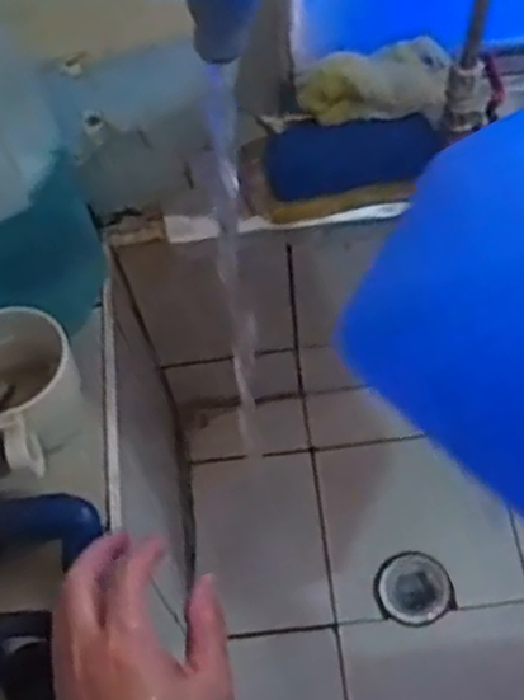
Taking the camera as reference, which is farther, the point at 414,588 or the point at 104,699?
the point at 414,588

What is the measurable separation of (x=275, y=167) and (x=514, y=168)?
0.374 metres

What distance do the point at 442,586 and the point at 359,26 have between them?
54.2cm

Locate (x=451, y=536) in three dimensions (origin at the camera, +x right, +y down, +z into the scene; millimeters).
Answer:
(199, 196, 935)

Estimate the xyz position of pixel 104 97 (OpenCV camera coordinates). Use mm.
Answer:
(-118, -190, 698)

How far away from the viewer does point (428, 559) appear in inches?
36.53

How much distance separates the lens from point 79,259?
74.2 centimetres

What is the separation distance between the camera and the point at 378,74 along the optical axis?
766 millimetres

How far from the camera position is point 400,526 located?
94.6 centimetres

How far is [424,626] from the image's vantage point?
895 mm

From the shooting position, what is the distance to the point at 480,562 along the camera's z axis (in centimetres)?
91.7

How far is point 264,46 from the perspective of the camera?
2.492 ft

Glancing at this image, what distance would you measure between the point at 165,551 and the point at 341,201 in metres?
0.364

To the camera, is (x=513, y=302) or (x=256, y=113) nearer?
(x=513, y=302)

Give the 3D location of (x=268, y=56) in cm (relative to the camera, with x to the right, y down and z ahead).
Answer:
(0.6, -24.3, 76.5)

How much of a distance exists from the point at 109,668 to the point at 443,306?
26.3 centimetres

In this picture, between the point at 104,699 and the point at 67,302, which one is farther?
the point at 67,302

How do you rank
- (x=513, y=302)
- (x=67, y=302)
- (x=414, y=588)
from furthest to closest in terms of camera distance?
(x=414, y=588), (x=67, y=302), (x=513, y=302)

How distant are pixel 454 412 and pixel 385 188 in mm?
350

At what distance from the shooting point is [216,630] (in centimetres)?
50.9

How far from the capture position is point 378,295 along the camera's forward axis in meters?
0.492

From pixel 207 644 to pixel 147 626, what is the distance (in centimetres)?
3.8

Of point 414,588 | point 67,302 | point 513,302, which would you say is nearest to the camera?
point 513,302
